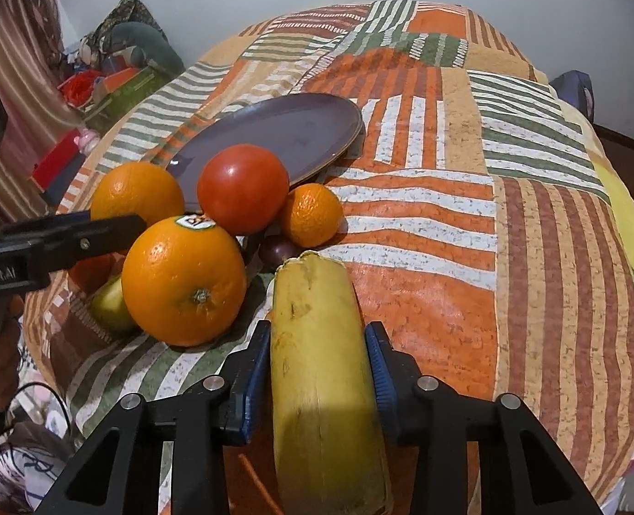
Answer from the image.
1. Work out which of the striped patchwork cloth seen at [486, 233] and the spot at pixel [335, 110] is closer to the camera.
The striped patchwork cloth seen at [486, 233] is in front.
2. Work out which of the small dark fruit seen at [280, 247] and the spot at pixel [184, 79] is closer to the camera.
The small dark fruit seen at [280, 247] is in front.
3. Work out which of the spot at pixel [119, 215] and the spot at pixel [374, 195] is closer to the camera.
The spot at pixel [119, 215] is in front.
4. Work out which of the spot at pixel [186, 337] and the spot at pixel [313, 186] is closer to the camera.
The spot at pixel [186, 337] is in front.
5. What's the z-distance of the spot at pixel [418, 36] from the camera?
Around 34.8 cm.
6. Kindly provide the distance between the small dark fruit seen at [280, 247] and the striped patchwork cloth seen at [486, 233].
The distance is about 11.9 cm.
